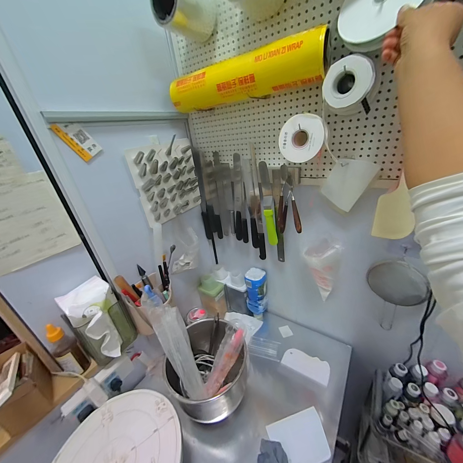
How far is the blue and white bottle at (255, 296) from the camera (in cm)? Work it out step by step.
Edge pixels: (255, 267), (258, 319)
Real size ≈ 22.1 cm
Apparent size = √((258 - 255)² + (319 - 267)²) = 52 px
Focal length ≈ 200 px
Distance = focal length × real size / apparent size = 200 × 22.1 / 52 = 85.0 cm
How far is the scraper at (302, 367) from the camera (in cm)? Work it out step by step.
Edge pixels: (283, 353), (329, 377)
Real size ≈ 18.2 cm
Apparent size = √((329 - 283)² + (377 - 353)²) = 52 px
Distance = focal length × real size / apparent size = 200 × 18.2 / 52 = 70.0 cm
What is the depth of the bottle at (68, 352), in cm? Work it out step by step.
Edge pixels: (49, 323), (82, 374)
Real size ≈ 16.5 cm
Apparent size = √((82 - 49)² + (374 - 323)²) = 61 px
Distance = focal length × real size / apparent size = 200 × 16.5 / 61 = 54.1 cm
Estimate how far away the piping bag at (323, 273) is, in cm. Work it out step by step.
Edge pixels: (324, 238), (324, 301)
Real size ≈ 19.5 cm
Apparent size = 301 - 238 = 63 px
Distance = focal length × real size / apparent size = 200 × 19.5 / 63 = 61.9 cm
